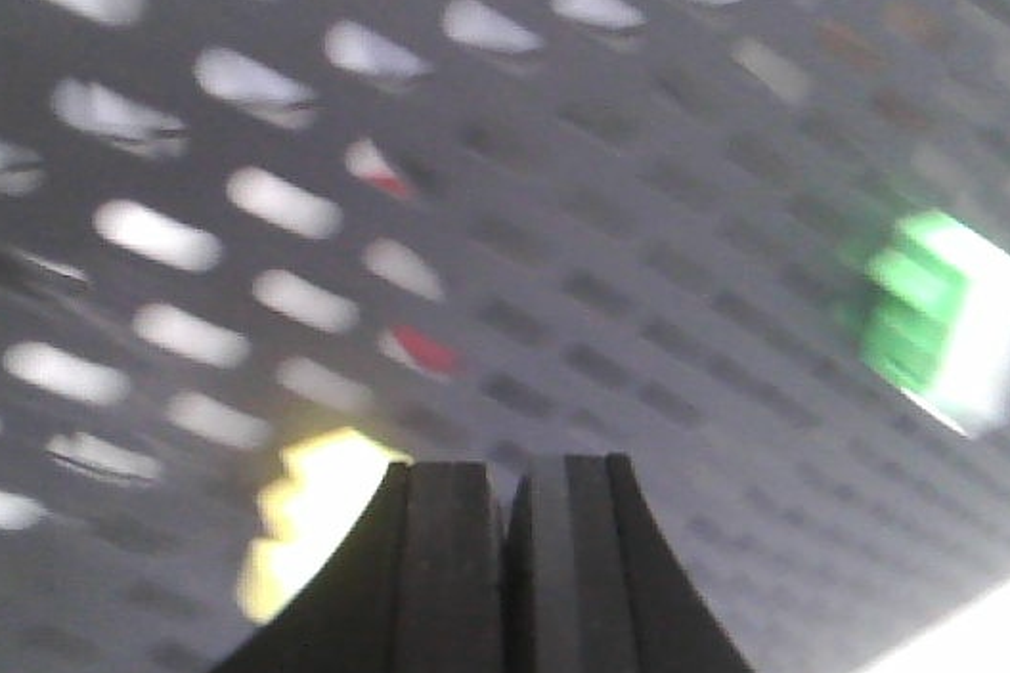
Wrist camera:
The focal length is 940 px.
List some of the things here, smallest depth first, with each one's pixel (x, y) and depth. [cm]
1. red object: [385, 180], 14.5 cm
2. yellow object: [329, 480], 16.2 cm
3. red object: [425, 352], 16.4 cm

